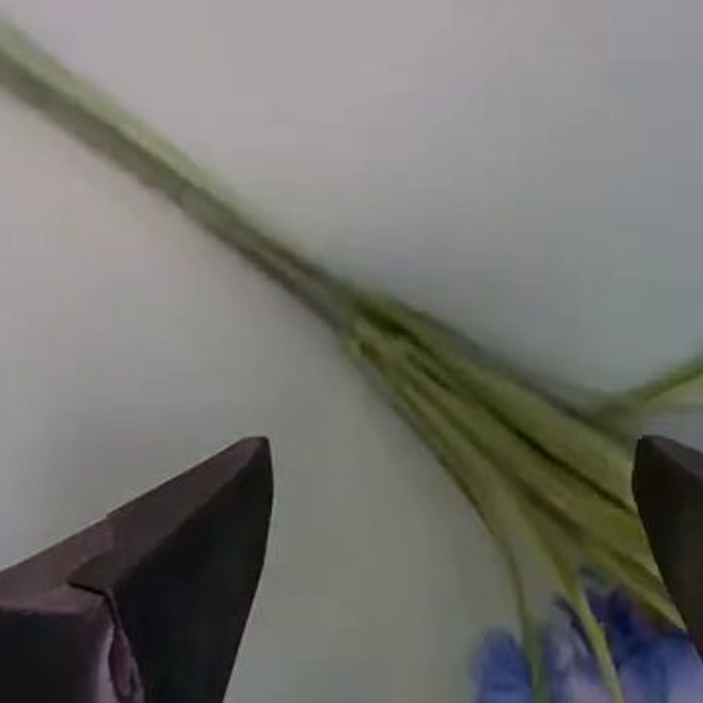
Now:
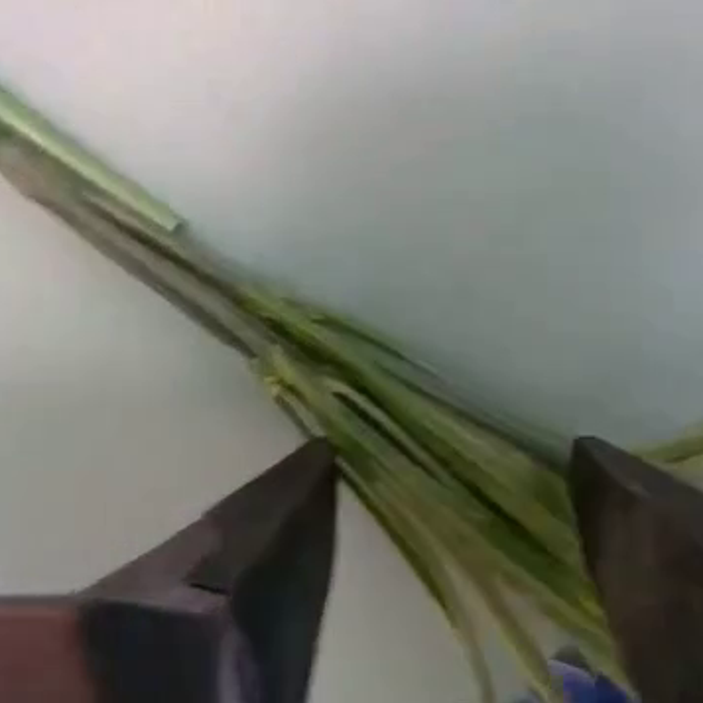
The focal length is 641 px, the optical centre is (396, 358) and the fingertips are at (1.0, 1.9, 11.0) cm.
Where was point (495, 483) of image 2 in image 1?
[524, 418]
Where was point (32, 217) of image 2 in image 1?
[197, 237]
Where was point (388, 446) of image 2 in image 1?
[439, 386]
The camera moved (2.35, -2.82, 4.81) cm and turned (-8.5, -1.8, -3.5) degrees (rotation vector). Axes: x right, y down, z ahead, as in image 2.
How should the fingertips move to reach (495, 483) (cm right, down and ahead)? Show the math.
Match in image 1: (524, 418)
Lens distortion: small
With the camera's turn undone = (524, 418) rotated by (8.5, 1.8, 3.5) degrees = (544, 331)
Parallax in y = 331 - 483 = -152 px
Pixels from centre = 331 - 358 = -27 px
Depth = (focal length · move down - pixels from centre · move ahead) / parallax = (641 · (-2.82) - (-27) · 4.81) / (-152) = (-1807.62 - (-129.87)) / (-152) = -1677.75 / (-152) = 11.0 cm
Right of the camera = (x - centre x) · depth / focal length = (495 - 396) · 11.0 / 641 = 1.7 cm
Down from the camera = (y - centre y) · depth / focal length = (483 - 358) · 11.0 / 641 = 2.1 cm
Offset = (right, down, depth) - fingertips = (1.7, 2.1, 11.0) - (1.0, 1.9, 11.0) = (0.7, 0.2, 0.0) cm
Between the fingers? yes
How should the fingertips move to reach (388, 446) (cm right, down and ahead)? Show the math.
Match in image 1: (439, 386)
Lens distortion: small
With the camera's turn undone = (439, 386) rotated by (8.5, 1.8, 3.5) degrees = (461, 294)
Parallax in y = 294 - 446 = -152 px
Pixels from centre = 294 - 358 = -64 px
Depth = (focal length · move down - pixels from centre · move ahead) / parallax = (641 · (-2.82) - (-64) · 4.81) / (-152) = (-1807.62 - (-307.84)) / (-152) = -1499.78 / (-152) = 9.9 cm
Right of the camera = (x - centre x) · depth / focal length = (388 - 396) · 9.9 / 641 = -0.1 cm
Down from the camera = (y - centre y) · depth / focal length = (446 - 358) · 9.9 / 641 = 1.4 cm
Offset = (right, down, depth) - fingertips = (-0.1, 1.4, 9.9) - (1.0, 1.9, 11.0) = (-1.1, -0.5, -1.1) cm
Between the fingers? yes
